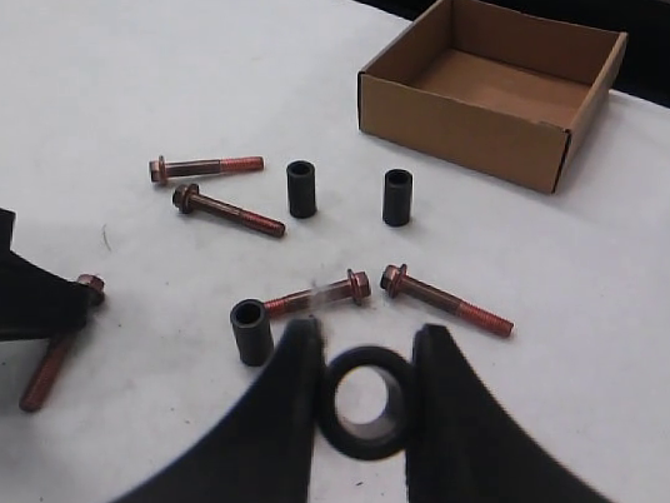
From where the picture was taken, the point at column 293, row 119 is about 44.8 centimetres away.
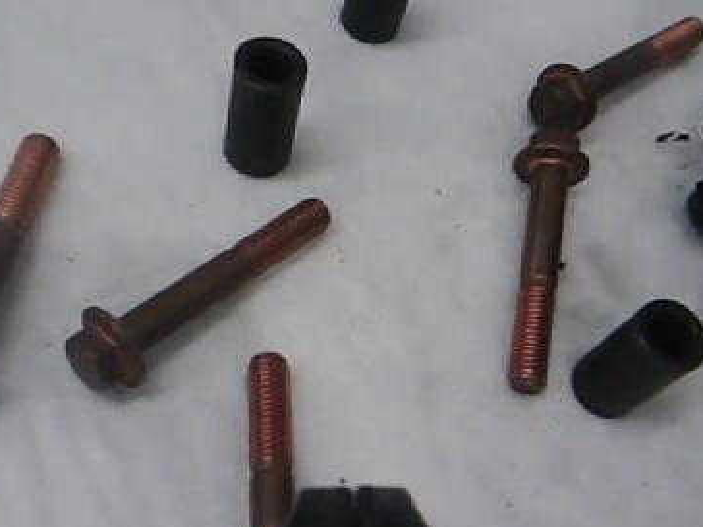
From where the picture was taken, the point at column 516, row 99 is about 28.2 centimetres away.
